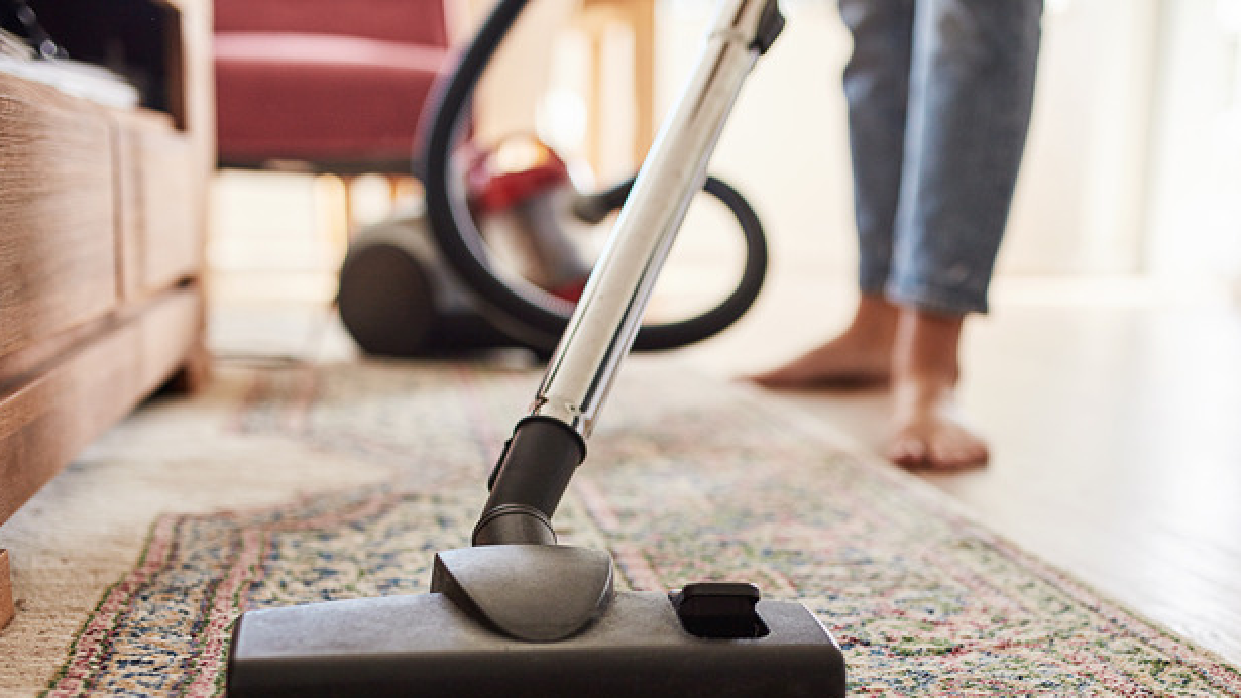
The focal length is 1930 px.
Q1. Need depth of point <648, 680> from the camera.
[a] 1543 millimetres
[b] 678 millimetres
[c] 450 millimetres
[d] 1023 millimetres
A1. d

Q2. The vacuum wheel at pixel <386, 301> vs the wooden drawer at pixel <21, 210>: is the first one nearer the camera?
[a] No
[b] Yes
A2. a

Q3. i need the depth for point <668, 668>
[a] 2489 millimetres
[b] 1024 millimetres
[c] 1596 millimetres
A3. b

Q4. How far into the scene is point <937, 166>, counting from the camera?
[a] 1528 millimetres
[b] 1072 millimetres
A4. a

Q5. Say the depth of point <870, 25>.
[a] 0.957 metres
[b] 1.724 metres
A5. b

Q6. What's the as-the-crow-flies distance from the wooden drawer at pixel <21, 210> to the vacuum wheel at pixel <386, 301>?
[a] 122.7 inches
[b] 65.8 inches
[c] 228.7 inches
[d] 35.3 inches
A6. d

